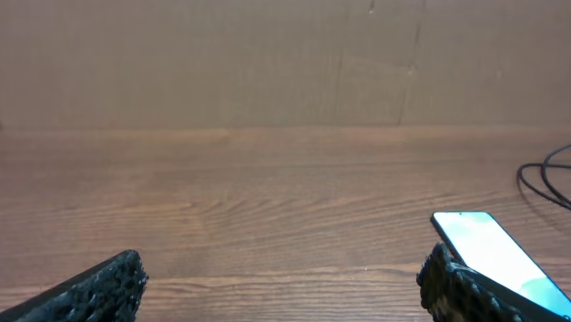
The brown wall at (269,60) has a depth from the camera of five hundred sixty-nine millimetres.
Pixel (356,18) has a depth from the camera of five hundred forty-four millimetres.
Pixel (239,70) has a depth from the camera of five hundred seventy-four millimetres.
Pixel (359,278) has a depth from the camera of two hundred ninety-four millimetres.
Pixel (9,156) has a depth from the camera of five hundred millimetres.
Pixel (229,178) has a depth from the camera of four hundred forty-eight millimetres.
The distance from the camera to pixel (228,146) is five hundred thirty-eight millimetres.
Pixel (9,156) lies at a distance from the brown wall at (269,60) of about four hundred seventy-seven millimetres.
